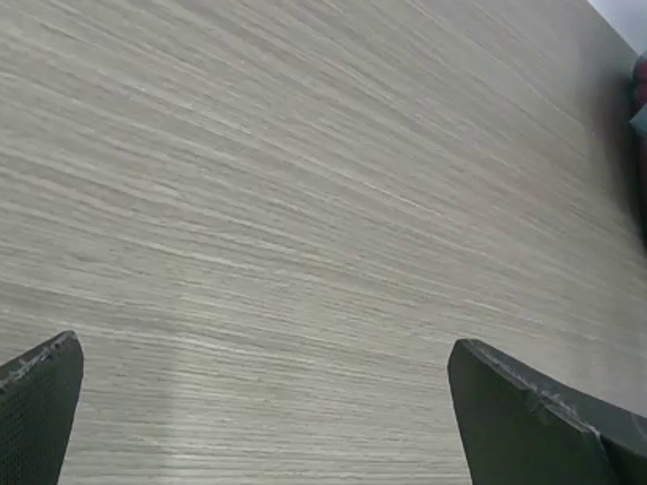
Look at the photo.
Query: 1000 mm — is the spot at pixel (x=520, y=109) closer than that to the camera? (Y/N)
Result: Y
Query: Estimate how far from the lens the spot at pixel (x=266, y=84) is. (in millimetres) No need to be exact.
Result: 314 mm
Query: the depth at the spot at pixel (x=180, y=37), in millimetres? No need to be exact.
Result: 282 mm
